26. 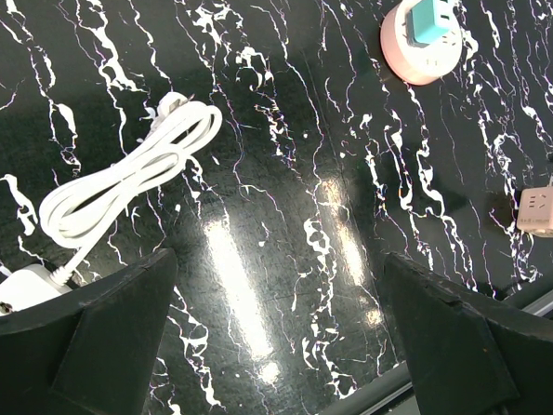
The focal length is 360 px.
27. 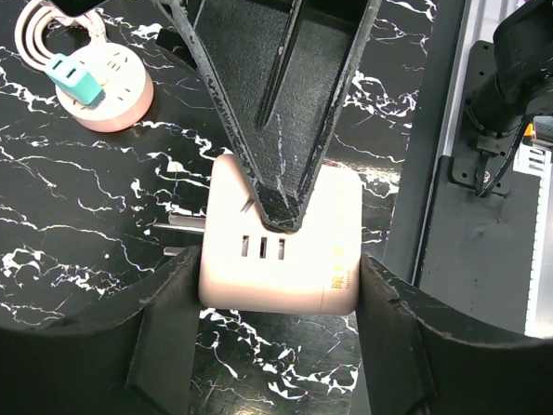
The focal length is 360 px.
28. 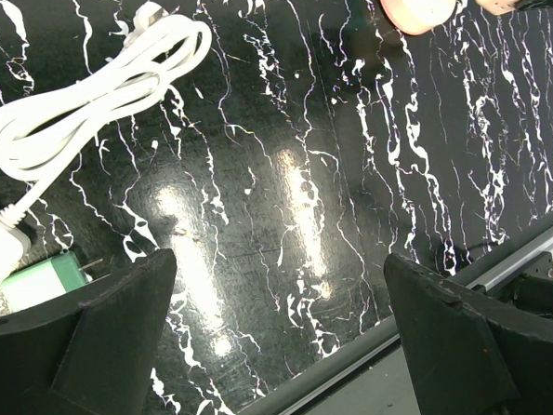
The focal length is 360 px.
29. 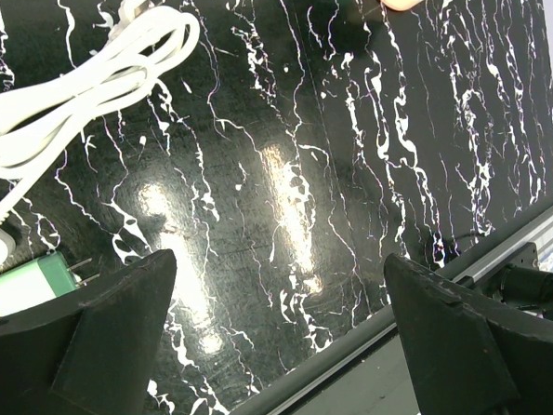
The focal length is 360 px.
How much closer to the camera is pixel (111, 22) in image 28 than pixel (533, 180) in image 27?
13.4 cm.
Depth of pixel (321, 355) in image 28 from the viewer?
38.1 cm.
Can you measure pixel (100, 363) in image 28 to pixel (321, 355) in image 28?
33.0 cm.
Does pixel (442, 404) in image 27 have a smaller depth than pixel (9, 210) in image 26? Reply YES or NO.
YES.
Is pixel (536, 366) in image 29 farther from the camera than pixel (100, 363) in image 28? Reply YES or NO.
NO.
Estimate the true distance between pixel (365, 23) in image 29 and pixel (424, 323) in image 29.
38.7 cm.
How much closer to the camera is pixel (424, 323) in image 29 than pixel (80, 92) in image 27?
26.9 cm.
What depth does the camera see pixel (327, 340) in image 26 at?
39.2 cm.
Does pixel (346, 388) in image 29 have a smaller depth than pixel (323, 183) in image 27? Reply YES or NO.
NO.
